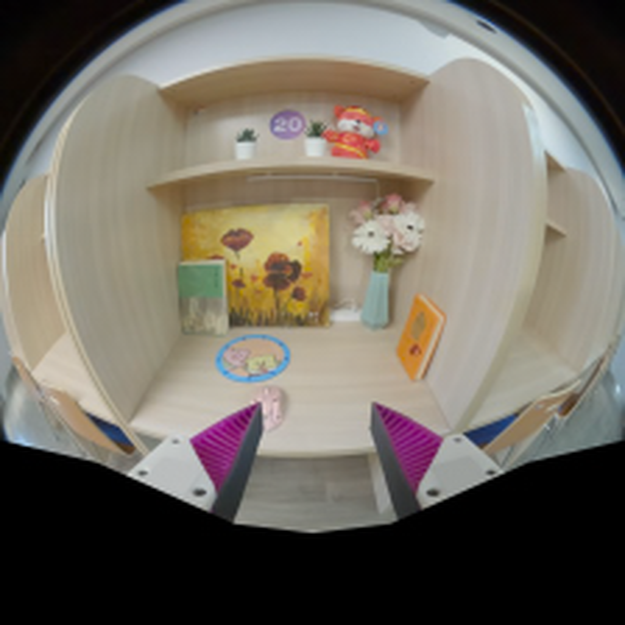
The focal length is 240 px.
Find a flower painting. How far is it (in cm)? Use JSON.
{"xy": [258, 266], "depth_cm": 75.5}
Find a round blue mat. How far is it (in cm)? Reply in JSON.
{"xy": [255, 358], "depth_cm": 66.5}
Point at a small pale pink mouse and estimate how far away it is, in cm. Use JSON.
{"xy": [274, 405], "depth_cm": 48.2}
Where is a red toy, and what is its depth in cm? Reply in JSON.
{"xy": [352, 129], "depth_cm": 54.2}
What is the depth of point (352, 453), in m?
0.43
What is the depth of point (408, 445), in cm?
9.7
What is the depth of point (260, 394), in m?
0.51
